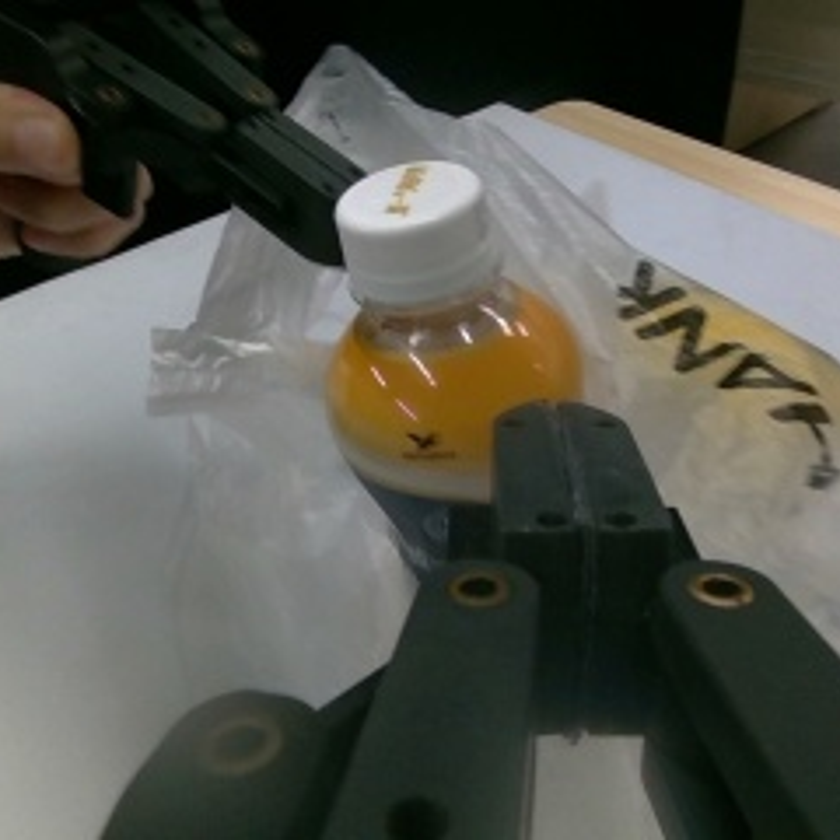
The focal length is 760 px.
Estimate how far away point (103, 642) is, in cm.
28.4
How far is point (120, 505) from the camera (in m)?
0.34
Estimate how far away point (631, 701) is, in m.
0.08
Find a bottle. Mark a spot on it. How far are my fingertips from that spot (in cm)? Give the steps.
Where the fingertips would meet: at (545, 463), depth ≈ 11.2 cm
Bottle: at (456, 348), depth ≈ 15.5 cm
Forward = object depth - fingertip depth = 15.5 - 11.2 = 4.3 cm
Right of the fingertips ≈ -1.5 cm
Down from the fingertips ≈ -2.1 cm
Distance = sqrt(forward^2 + right^2 + down^2) = sqrt(4.3^2 + (-1.5)^2 + (-2.1)^2) = 5.0 cm
